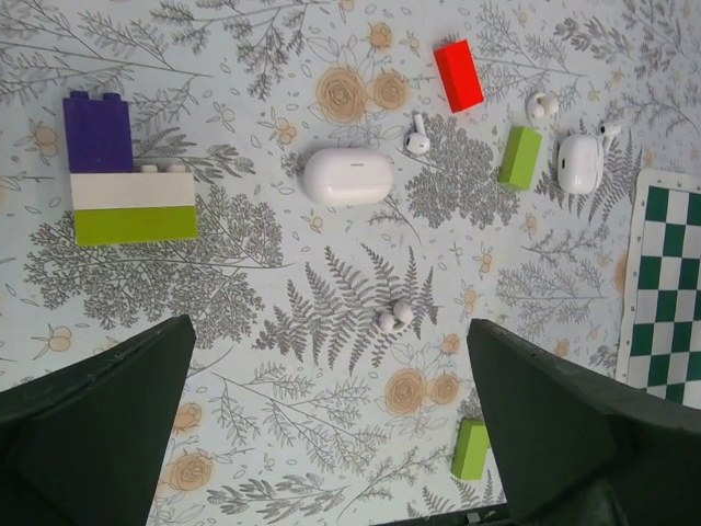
Between pixel x=139, y=192 and the charging case at x=579, y=163, how far is it?
(1) 90 mm
(2) 366 mm
(3) 182 mm
(2) 366 mm
In this picture, how far from the camera is the charging case at x=579, y=163?
(1) 198 mm
(2) 425 mm
(2) 425 mm
If I'm looking through this camera, how far away is the stemmed earbud at x=417, y=138?
(1) 361 mm
(2) 178 mm
(1) 361 mm
How far away from the viewer does the floral cloth at x=0, y=285 sit?
(1) 1008 mm
(2) 510 mm
(3) 258 mm
(3) 258 mm
